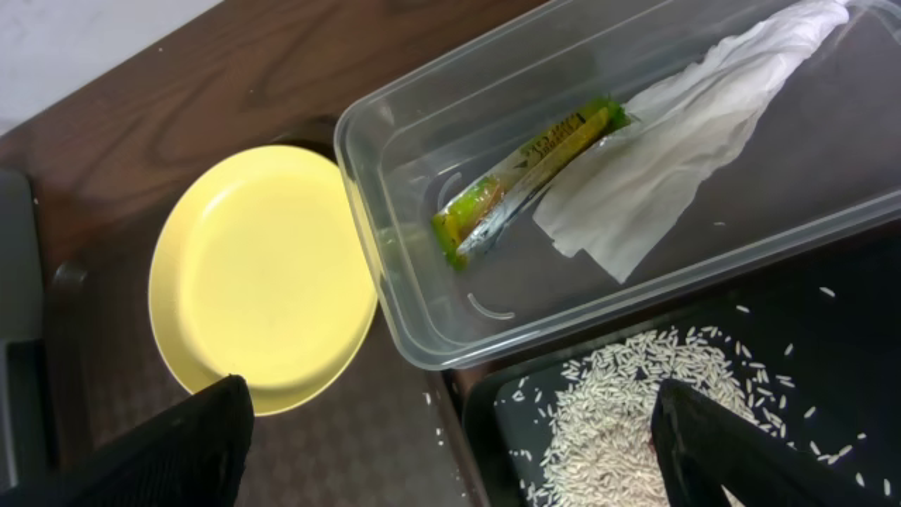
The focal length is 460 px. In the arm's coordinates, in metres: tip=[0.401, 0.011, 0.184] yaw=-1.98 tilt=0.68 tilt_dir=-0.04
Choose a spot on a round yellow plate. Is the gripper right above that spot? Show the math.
Round yellow plate: at (261, 296)
Where the gripper would land: (534, 369)
Error right in the picture ≈ -0.192 m
Error up in the picture ≈ 0.046 m
Picture right, in the arm's axes = (cos(yaw), sin(yaw)) = (cos(-1.98), sin(-1.98)) = (-0.398, -0.917)
Picture up, in the arm's axes = (-sin(yaw), cos(yaw)) = (0.917, -0.398)
Move = error right * picture right + error up * picture up = -0.192 * (-0.398, -0.917) + 0.046 * (0.917, -0.398) = (0.119, 0.158) m
Goal = tip + move = (0.401, 0.011) + (0.119, 0.158) = (0.520, 0.169) m
Distance to move = sqrt(0.119^2 + 0.158^2) = 0.198 m
Lined up (within 0.02 m)? 0.198 >= 0.02, so no
